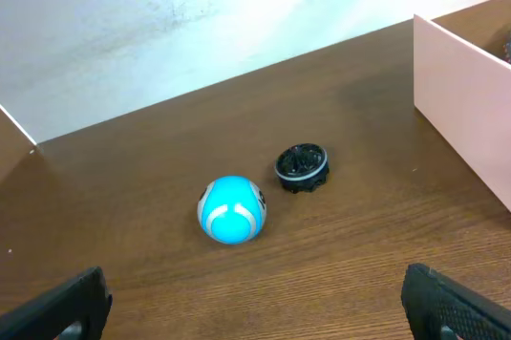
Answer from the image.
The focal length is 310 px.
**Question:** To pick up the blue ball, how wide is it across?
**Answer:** roughly 57 mm

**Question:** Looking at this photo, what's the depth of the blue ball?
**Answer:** roughly 250 mm

